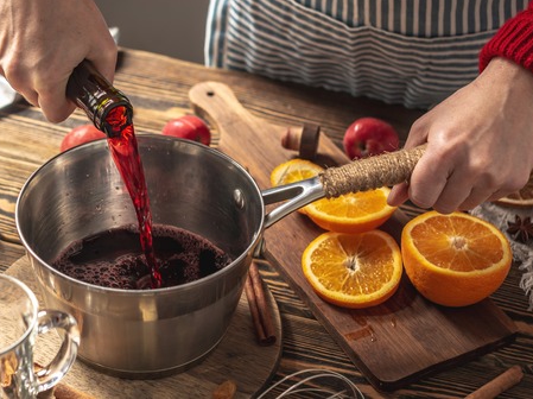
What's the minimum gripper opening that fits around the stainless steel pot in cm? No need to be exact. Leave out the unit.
17
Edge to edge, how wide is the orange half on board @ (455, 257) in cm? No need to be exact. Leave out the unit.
8
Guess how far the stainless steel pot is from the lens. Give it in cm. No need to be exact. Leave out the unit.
100
